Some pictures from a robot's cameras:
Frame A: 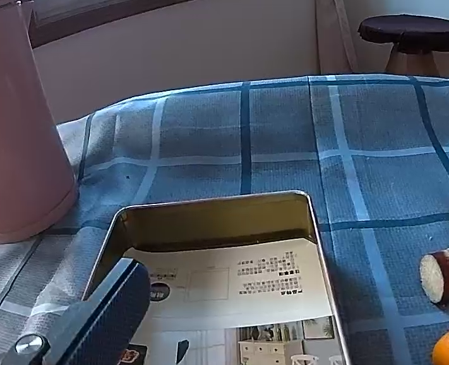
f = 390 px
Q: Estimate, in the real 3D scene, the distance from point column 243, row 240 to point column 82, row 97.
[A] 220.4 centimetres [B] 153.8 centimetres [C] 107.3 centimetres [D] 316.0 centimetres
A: C
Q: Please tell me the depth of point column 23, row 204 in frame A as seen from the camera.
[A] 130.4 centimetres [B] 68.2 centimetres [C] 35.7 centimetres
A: C
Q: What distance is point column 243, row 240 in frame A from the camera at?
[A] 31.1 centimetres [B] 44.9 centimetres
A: A
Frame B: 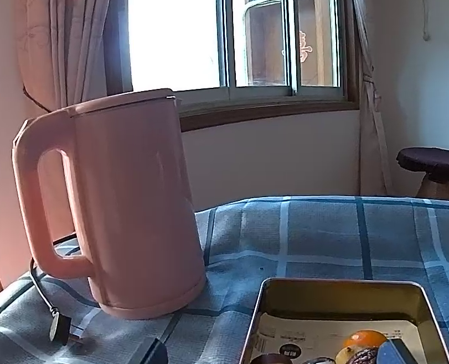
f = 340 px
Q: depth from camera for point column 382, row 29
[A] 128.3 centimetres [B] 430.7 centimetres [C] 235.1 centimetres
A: C
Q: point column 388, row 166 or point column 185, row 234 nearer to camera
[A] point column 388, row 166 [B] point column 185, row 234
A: B
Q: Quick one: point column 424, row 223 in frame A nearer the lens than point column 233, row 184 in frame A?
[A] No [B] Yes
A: B
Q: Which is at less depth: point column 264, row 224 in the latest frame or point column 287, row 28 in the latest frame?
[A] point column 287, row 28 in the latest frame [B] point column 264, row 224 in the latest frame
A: B
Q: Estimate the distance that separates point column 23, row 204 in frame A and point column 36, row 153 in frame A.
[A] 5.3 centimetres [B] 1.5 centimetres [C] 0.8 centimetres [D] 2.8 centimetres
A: A
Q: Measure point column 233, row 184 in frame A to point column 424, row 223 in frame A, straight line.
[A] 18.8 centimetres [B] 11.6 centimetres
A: A
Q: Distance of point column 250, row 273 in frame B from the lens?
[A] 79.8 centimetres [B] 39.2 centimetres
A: B
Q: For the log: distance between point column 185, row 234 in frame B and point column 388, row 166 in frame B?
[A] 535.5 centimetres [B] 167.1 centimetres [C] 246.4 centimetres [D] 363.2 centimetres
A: C
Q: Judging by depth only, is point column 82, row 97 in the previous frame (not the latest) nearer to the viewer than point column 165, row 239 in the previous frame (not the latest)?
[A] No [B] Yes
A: A
